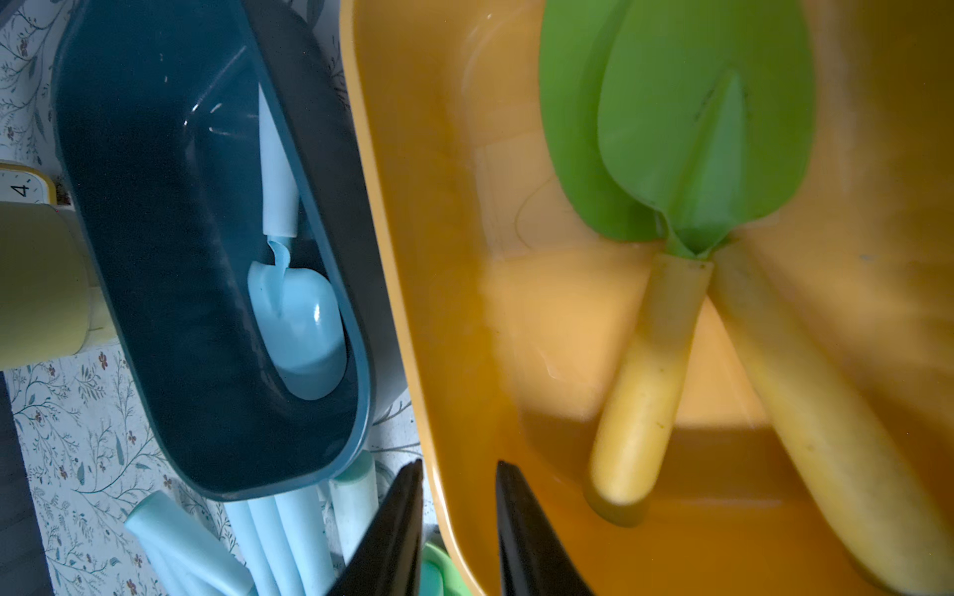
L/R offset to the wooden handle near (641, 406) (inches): 2.5 to the right
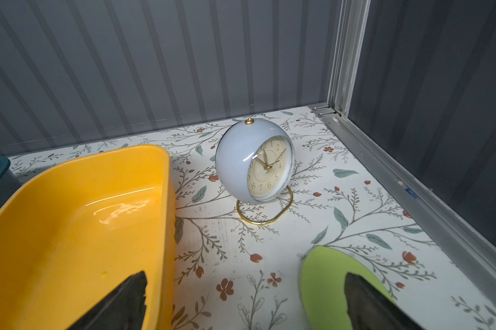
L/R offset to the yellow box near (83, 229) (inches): 7.8 to the left
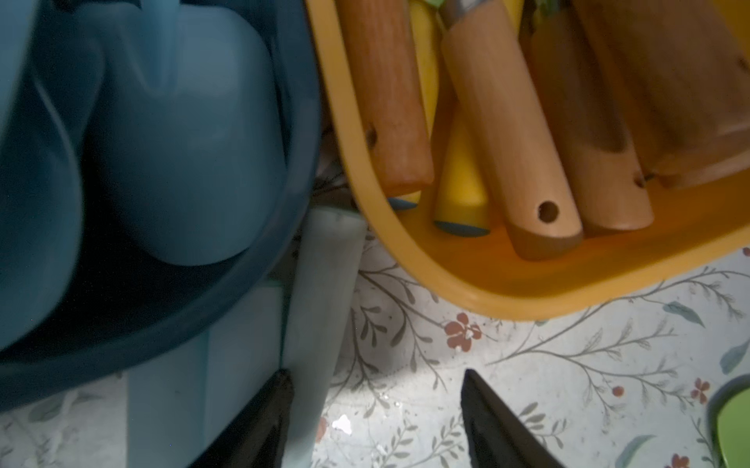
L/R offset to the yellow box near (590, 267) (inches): 2.6 to the right
